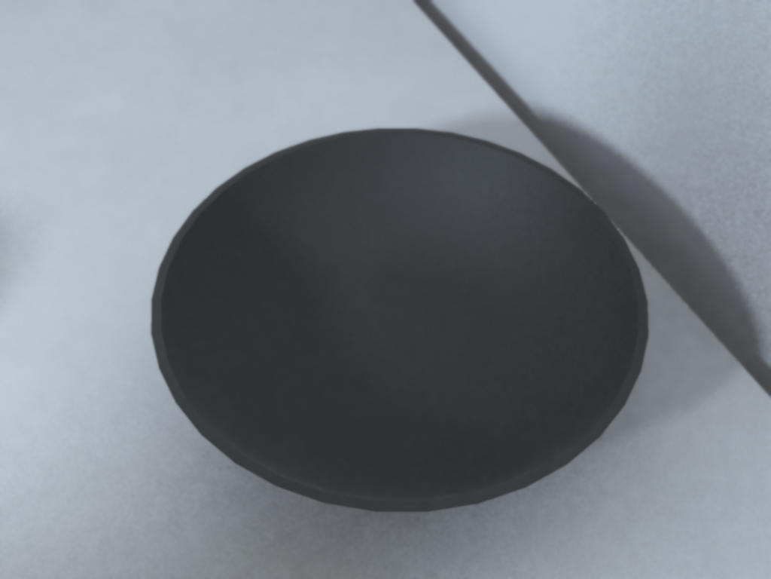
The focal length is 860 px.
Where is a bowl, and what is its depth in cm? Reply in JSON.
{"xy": [399, 320], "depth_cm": 29.7}
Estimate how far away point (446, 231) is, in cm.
31.5
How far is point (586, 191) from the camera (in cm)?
36.9
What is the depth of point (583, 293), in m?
0.28
